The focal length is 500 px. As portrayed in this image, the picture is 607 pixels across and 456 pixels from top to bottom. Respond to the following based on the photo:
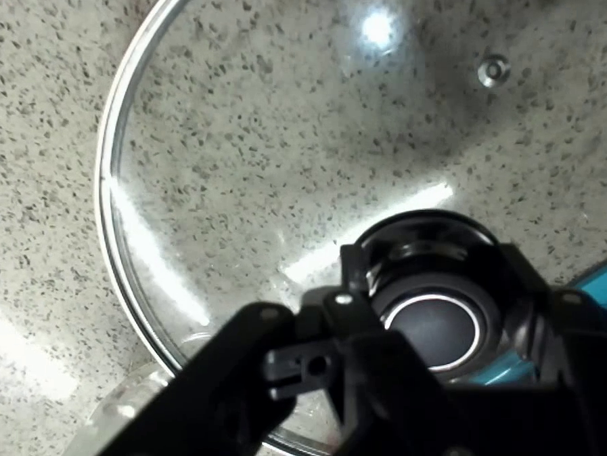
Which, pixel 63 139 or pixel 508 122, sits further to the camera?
pixel 63 139

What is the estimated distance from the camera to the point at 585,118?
0.729 feet

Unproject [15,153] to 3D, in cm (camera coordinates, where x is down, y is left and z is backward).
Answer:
(-4.0, 15.4, -28.0)

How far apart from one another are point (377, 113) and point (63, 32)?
153 mm

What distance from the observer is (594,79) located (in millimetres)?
214

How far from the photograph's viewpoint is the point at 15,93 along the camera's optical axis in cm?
26.4

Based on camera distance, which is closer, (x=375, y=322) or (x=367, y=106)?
(x=375, y=322)

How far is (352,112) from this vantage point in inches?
9.41

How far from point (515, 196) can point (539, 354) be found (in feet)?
0.438

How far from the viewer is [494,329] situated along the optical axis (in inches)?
6.01

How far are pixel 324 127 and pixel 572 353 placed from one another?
173 millimetres

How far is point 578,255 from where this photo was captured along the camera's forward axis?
0.253 m

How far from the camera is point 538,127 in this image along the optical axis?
0.746ft

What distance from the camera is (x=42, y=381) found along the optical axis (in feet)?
1.193

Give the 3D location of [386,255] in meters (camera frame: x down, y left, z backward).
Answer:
(0.009, -0.028, -0.167)

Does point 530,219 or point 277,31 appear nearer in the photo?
point 277,31

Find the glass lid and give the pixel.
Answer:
(407, 162)

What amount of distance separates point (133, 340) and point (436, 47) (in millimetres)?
256
